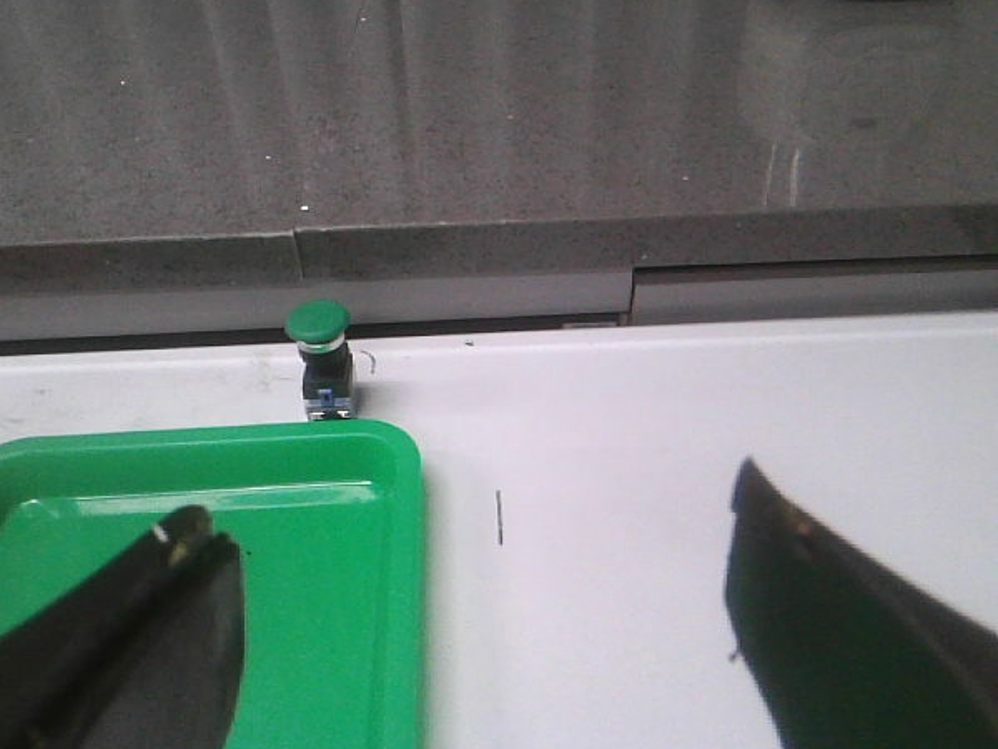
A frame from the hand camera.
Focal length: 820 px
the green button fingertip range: 38.3 cm.
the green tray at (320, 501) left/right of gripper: Left.
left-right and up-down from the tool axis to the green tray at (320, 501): Left 8.6 cm and down 18.5 cm.
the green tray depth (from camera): 47.2 cm.
